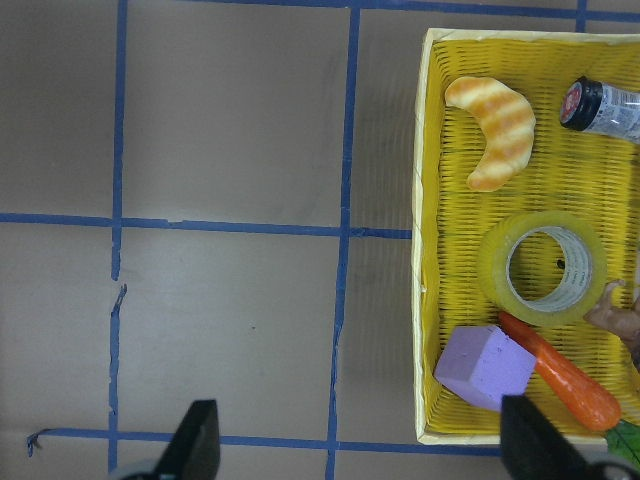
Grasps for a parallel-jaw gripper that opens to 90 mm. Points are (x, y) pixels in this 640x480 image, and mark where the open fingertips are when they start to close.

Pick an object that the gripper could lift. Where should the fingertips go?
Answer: [[541, 244], [555, 201]]

